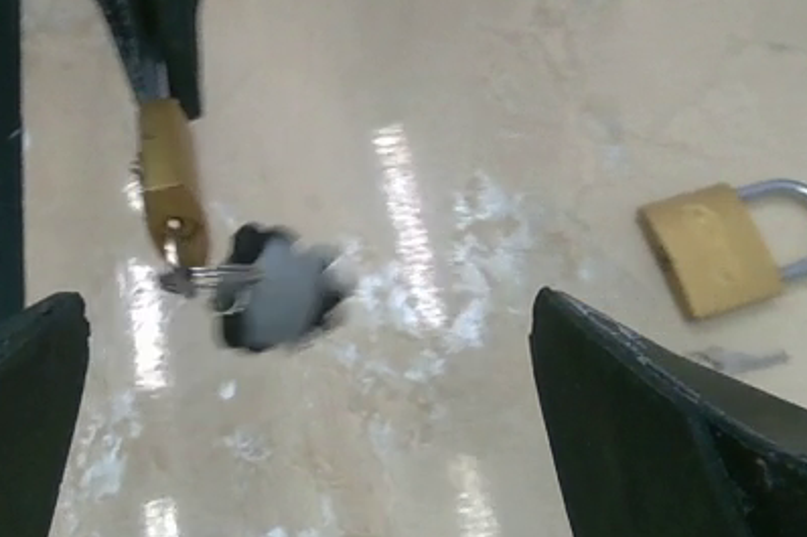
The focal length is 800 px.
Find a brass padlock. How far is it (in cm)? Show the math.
Location: (700, 232)
Edges: (731, 186), (767, 298)
Size in the image = √((767 - 731)² + (298 - 186)²) = 118 px
Actual size ≈ 6.3 cm
Distance = focal length · actual size / size in the image = 800 · 6.3 / 118 = 42.7 cm
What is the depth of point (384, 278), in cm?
44.0
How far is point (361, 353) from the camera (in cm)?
42.4
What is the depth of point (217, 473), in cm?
40.5
